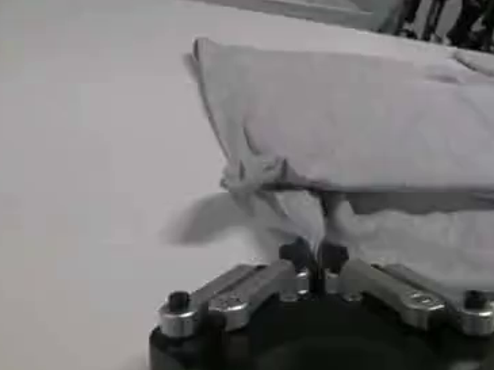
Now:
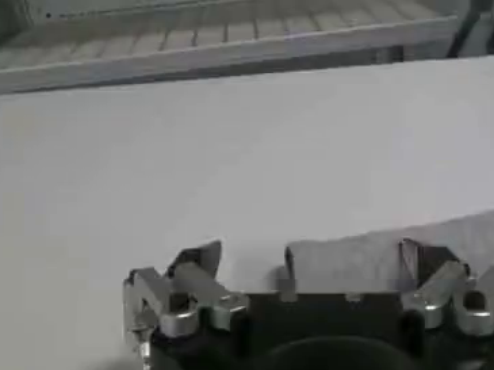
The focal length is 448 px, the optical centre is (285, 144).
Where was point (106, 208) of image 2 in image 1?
[95, 47]
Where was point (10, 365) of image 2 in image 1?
[43, 98]
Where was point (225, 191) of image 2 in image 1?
[180, 57]
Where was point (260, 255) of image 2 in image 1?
[201, 88]
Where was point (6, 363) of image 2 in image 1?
[40, 97]
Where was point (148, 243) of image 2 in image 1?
[127, 69]
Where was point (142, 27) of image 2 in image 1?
out of view
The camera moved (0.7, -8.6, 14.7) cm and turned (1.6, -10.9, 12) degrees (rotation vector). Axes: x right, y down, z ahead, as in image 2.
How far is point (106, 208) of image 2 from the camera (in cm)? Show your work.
Match in image 1: (95, 47)
Lens distortion: small
With the camera's turn undone = (95, 47) rotated by (-1.6, 10.9, -12) degrees = (176, 96)
Shift in y = 96 - 208 = -112 px
Pixels from centre = 96 - 144 = -48 px
Depth = (focal length * move down - pixels from centre * move ahead) / shift = (448 * (-8.6) - (-48) * 14.7) / (-112) = (-3852.8 - (-705.6)) / (-112) = -3147.2 / (-112) = 28.1 cm
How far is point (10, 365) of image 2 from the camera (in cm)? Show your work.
Match in image 1: (43, 98)
Lens distortion: small
With the camera's turn undone = (43, 98) rotated by (-1.6, 10.9, -12) degrees = (141, 152)
Shift in y = 152 - 365 = -213 px
Pixels from centre = 152 - 144 = 8 px
Depth = (focal length * move down - pixels from centre * move ahead) / shift = (448 * (-8.6) - 8 * 14.7) / (-213) = (-3852.8 - 117.6) / (-213) = -3970.4 / (-213) = 18.6 cm
